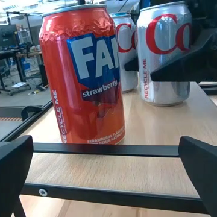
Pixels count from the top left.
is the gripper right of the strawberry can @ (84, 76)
yes

